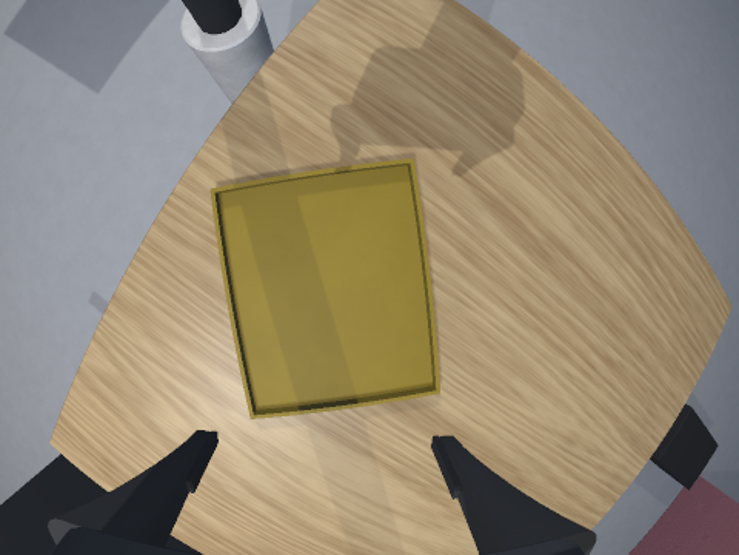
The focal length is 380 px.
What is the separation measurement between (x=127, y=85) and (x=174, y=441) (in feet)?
3.74

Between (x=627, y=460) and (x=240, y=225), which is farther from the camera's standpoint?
(x=627, y=460)

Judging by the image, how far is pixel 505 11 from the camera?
105.9 centimetres

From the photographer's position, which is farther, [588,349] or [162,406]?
[588,349]

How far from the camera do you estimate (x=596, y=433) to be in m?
0.43

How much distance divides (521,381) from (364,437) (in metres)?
0.19

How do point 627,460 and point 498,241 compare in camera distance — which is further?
point 627,460

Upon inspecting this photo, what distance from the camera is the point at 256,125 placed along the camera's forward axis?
35.3 cm

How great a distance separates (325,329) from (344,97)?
0.23 m

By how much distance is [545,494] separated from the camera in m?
0.43

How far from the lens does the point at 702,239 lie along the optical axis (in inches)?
48.68

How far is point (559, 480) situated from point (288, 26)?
1.29 meters

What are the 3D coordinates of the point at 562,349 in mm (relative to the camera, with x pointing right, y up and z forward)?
(231, -83, 412)

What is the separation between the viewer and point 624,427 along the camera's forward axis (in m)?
0.44

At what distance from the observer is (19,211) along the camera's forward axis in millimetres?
940

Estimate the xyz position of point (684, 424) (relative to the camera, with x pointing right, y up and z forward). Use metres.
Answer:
(1.207, -0.538, 1.039)

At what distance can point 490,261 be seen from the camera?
391 millimetres
